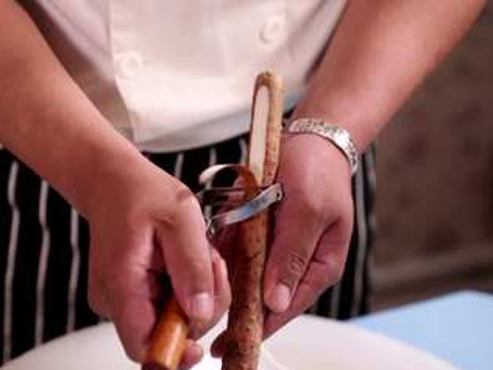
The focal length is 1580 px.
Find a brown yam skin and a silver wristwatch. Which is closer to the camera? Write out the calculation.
Brown yam skin: pixel (247, 292), depth ≈ 111.1 cm
Silver wristwatch: pixel (328, 135), depth ≈ 125.5 cm
Depths: 111.1 < 125.5
Closer: brown yam skin
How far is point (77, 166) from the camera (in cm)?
117.8
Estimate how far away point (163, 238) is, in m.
1.067
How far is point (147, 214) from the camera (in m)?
1.077
